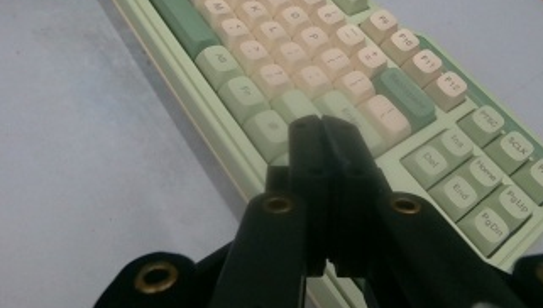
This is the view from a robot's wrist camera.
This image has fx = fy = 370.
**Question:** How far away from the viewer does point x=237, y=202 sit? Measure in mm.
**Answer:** Point x=237, y=202 sits 177 millimetres from the camera.

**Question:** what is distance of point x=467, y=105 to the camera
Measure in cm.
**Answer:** From the viewpoint of this photo, point x=467, y=105 is 19.9 centimetres away.

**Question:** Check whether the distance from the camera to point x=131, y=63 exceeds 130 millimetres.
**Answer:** Yep

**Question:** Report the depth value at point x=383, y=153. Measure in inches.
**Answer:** Point x=383, y=153 is at a depth of 7.0 inches.

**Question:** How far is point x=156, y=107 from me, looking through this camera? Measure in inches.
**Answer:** Point x=156, y=107 is at a depth of 7.7 inches.

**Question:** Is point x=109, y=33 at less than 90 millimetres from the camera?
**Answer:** Nope

